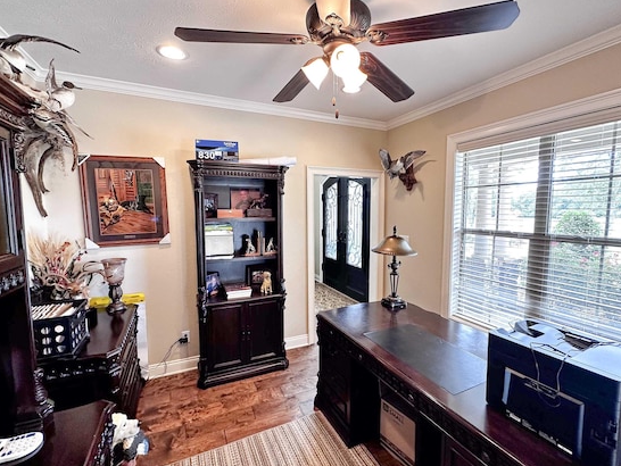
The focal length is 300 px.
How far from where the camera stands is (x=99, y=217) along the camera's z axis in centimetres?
251

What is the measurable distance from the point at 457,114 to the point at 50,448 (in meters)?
3.28

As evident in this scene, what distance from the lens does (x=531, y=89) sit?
207 centimetres

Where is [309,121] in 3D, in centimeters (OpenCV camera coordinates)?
(0, -121, 320)

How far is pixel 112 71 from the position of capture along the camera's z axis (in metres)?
2.24

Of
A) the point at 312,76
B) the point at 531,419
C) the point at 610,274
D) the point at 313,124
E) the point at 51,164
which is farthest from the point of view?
the point at 313,124

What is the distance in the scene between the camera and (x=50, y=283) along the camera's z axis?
1.96m

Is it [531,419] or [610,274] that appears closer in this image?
[531,419]

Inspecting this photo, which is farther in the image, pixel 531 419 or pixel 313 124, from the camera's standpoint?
pixel 313 124

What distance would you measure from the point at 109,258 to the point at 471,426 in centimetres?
274

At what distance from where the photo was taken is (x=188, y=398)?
2.49 m

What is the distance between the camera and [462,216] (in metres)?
2.71

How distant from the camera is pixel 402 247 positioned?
206 cm

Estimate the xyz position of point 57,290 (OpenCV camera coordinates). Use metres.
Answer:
(-1.63, 0.37, 1.95)

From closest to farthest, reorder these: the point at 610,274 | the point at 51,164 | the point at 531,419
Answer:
the point at 531,419 → the point at 610,274 → the point at 51,164

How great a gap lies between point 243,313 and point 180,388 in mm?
830

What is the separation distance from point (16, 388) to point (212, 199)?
1.97 meters

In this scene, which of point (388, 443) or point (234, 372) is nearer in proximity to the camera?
point (388, 443)

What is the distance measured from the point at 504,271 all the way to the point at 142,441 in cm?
275

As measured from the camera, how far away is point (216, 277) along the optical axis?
2883mm

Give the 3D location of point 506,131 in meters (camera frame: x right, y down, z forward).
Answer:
(1.52, -0.79, 2.25)

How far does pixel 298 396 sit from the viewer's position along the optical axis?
8.22 ft

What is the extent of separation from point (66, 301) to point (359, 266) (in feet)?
12.0
